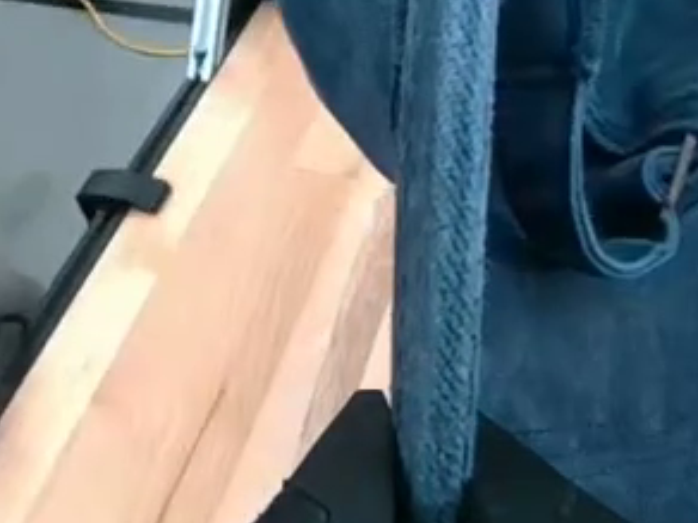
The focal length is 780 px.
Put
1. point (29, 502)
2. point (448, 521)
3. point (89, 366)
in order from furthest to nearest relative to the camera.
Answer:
point (89, 366)
point (29, 502)
point (448, 521)

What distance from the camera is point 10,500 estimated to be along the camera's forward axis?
0.384 metres

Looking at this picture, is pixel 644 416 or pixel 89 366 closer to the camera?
pixel 644 416

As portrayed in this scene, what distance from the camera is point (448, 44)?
0.265 feet

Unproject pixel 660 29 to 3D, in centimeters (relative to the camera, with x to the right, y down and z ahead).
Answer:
(6.2, -4.6, 15.7)

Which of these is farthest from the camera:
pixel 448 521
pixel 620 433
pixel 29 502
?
pixel 29 502

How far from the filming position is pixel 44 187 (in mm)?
1741

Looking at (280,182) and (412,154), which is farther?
(280,182)

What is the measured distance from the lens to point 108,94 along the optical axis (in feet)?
6.336

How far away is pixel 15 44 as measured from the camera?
2106 mm

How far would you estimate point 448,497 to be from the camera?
3.01 inches

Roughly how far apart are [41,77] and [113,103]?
0.830 ft

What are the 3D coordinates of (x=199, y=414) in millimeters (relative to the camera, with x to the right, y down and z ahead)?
(-81, 82, 409)

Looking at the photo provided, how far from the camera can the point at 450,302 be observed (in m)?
0.081

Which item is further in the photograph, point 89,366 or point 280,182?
point 280,182

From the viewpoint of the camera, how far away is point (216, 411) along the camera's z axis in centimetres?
41.0

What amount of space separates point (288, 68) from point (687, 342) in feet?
1.561

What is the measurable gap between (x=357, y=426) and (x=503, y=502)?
23mm

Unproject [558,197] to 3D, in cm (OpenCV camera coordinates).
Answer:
(3.6, -1.1, 13.5)

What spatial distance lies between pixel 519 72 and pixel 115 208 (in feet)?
1.388

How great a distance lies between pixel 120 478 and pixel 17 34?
205.7 cm

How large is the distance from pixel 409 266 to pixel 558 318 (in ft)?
0.253

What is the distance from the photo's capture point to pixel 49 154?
1.810m
